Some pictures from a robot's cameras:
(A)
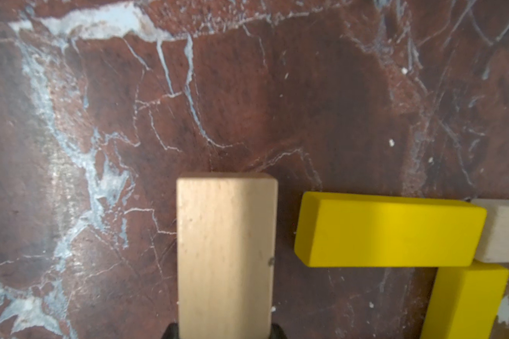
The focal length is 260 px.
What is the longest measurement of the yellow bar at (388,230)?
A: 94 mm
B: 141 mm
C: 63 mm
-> A
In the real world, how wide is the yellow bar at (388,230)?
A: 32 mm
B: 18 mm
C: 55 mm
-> A
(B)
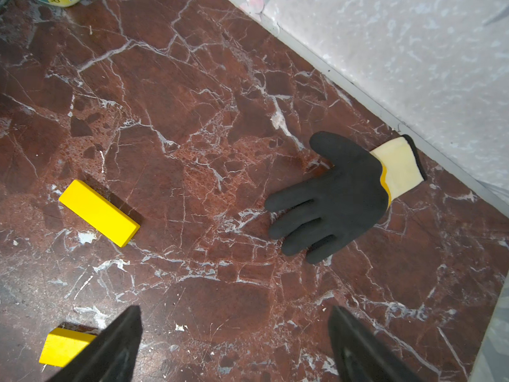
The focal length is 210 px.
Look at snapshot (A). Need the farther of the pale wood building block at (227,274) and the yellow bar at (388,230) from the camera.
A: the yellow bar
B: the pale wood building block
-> A
